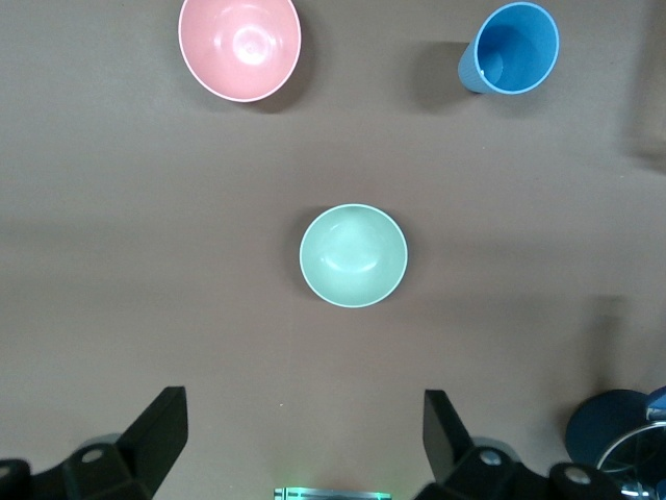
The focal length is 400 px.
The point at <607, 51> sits 49 centimeters from the camera.
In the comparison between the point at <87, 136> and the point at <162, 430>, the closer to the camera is the point at <162, 430>.
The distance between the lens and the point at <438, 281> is 57 centimeters.
